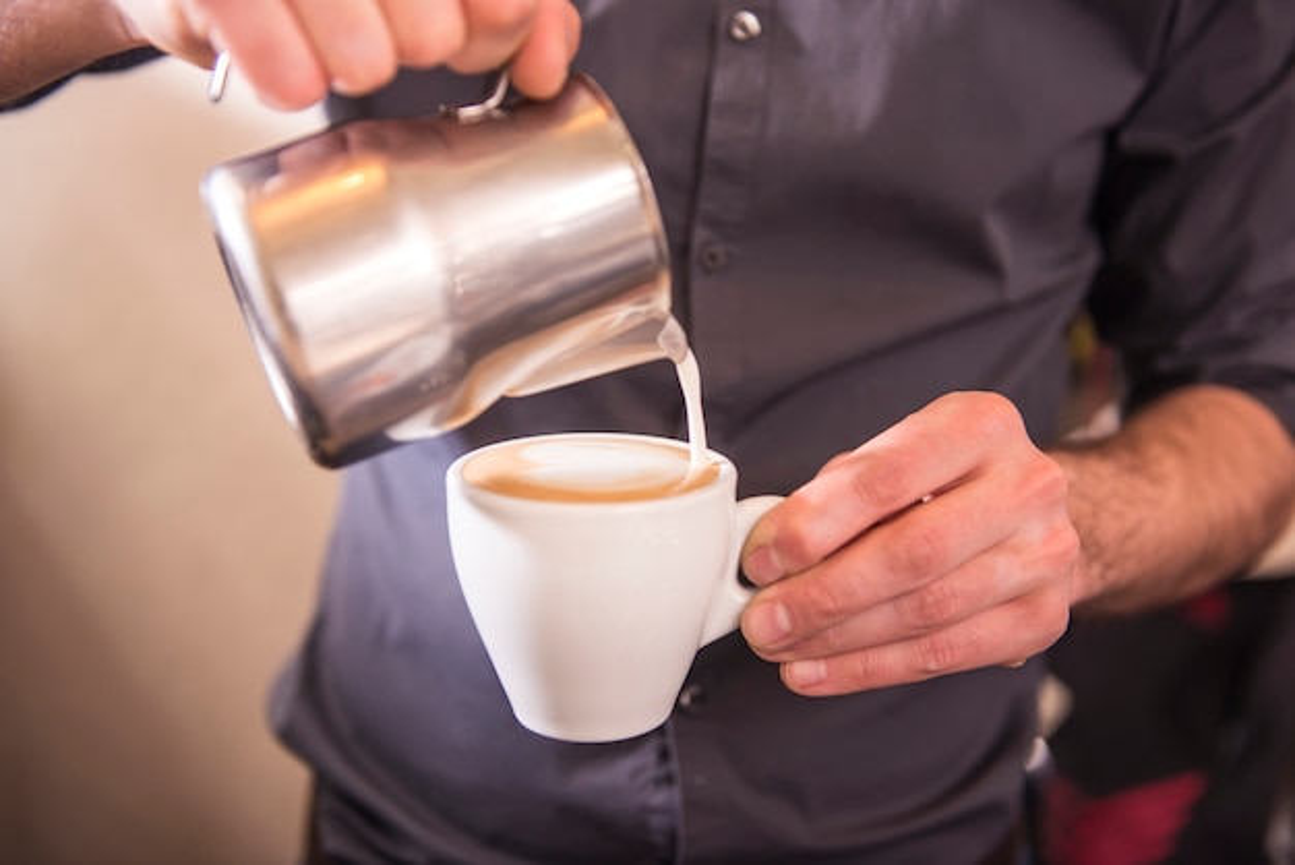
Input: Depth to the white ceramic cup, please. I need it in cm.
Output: I'd say 55.0 cm.
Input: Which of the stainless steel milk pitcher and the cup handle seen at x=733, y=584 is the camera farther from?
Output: Looks like the cup handle.
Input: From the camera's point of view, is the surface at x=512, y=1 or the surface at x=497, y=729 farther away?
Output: I think the surface at x=497, y=729.
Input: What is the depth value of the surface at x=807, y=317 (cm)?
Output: That's 73.0 cm.
